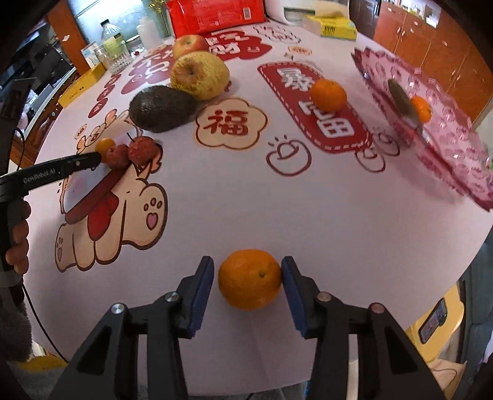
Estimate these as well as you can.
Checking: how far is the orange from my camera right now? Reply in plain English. 0.092m, roughly.
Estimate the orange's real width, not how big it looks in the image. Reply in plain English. Around 0.036m, I'd say.
